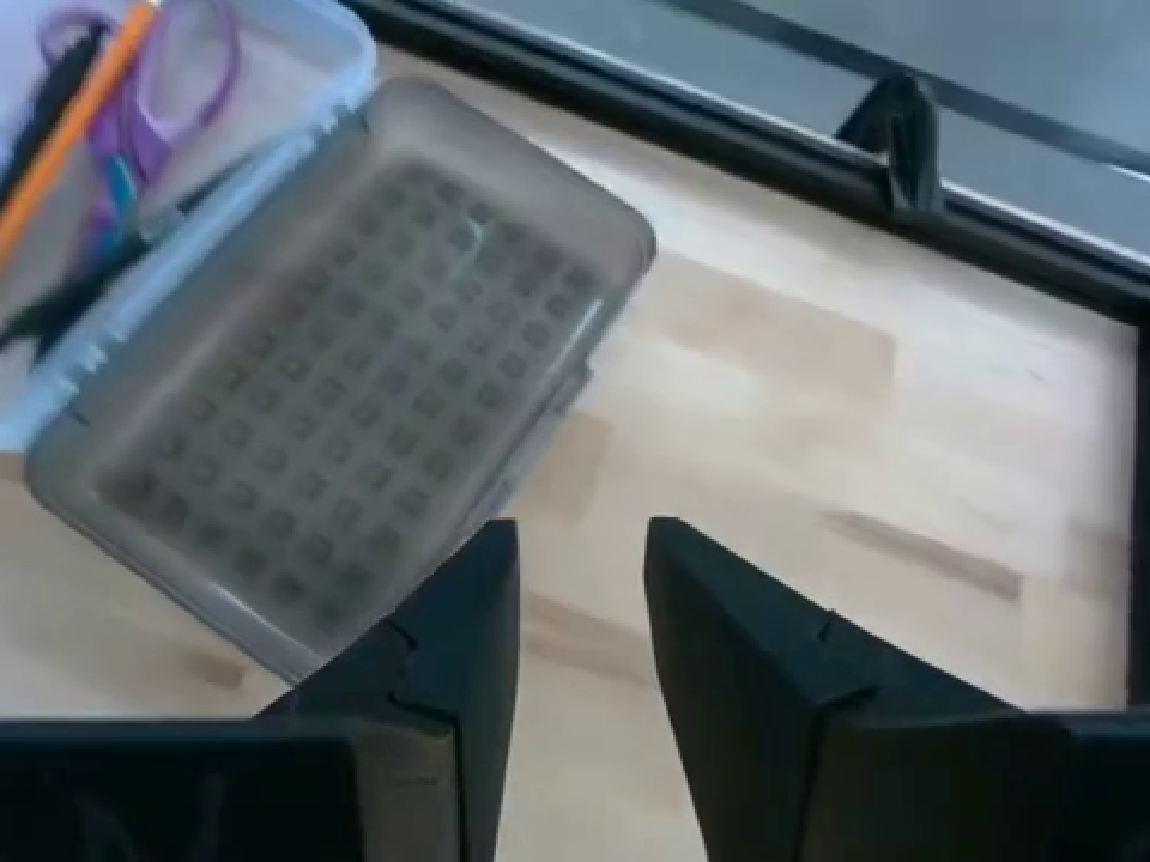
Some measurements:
Question: Which side of centre, right or left, is the only one the lid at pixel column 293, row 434 is absent from?
Answer: right

Question: Is a small leftward camera yaw a good way to centre the purple-handled scissors?
Answer: yes

Question: If you crop this photo a little at a time from the bottom edge, which of the purple-handled scissors or the lid gets cut off first?
Answer: the lid

Question: Suppose a robot drags the lid a little to the right. Relative to the image, is that away from the centre or toward the centre?
Answer: toward the centre

